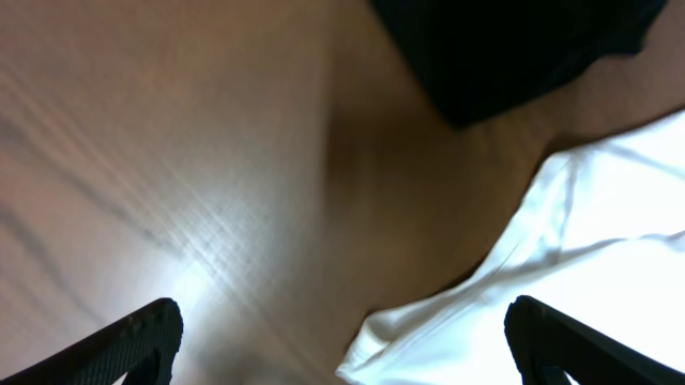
From the tips of the fingers, how far forward along the approach axis is the white fabric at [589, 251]? 11.4 cm
left or right of the jaws: the white fabric right
